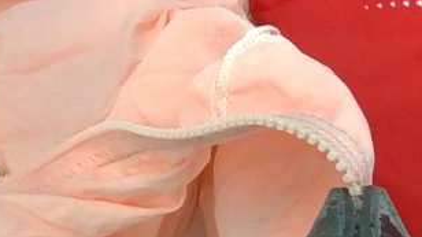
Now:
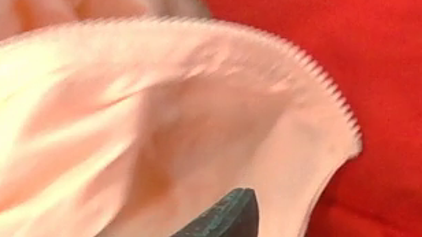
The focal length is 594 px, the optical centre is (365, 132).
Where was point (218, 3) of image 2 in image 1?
hidden
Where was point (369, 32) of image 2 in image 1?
out of view
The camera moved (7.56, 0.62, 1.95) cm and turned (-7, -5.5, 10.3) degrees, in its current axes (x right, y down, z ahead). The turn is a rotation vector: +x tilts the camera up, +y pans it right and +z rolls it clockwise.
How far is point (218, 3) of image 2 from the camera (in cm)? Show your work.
Same point in image 1: hidden, so can't triangulate
Estimated depth ≈ 31.0 cm
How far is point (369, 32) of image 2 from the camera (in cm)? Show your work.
Same point in image 1: out of view, so can't triangulate
Estimated depth ≈ 28.6 cm
